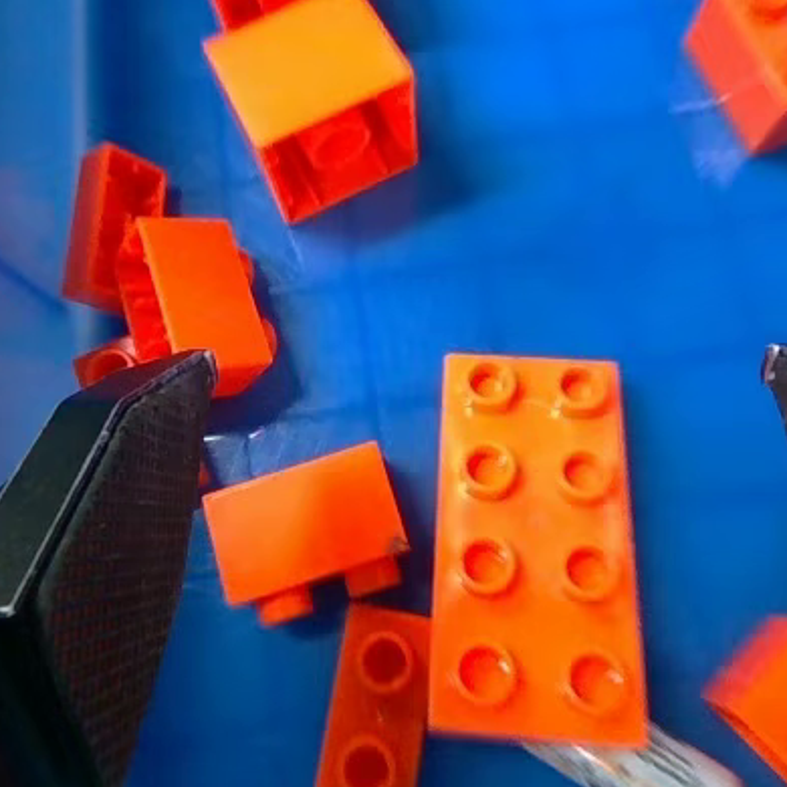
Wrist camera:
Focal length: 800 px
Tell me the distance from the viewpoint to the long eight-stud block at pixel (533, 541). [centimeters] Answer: 11.8 centimeters
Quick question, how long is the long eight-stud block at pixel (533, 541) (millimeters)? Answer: 56 millimeters
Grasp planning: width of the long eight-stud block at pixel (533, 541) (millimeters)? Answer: 29 millimeters
